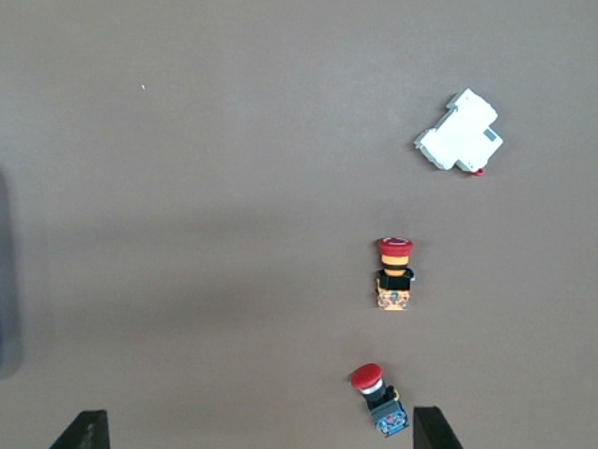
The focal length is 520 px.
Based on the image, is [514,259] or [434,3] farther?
[514,259]

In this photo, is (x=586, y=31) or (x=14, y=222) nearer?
(x=586, y=31)

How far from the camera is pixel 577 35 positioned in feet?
1.823

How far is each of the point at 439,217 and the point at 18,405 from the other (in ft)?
1.819

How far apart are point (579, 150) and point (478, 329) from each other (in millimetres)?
231

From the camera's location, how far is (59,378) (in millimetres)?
617

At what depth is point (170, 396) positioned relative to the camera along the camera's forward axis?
618mm

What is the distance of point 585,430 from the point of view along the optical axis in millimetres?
618

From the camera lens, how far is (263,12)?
55.6 cm

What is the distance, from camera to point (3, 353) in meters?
0.614

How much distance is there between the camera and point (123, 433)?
62.6 centimetres

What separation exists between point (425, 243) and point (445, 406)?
0.201 m

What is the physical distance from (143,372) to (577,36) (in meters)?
0.619

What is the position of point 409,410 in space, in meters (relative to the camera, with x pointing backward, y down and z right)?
(-0.618, 0.224, 0.132)

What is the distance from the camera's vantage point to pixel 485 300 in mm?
597

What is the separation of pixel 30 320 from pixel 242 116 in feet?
1.143

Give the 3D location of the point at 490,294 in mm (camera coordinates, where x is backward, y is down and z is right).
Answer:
(-596, 81, 221)

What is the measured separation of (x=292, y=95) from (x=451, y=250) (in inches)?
9.83

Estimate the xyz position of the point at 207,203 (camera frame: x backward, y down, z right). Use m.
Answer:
(-0.584, -0.023, -0.103)

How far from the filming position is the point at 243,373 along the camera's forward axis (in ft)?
2.009
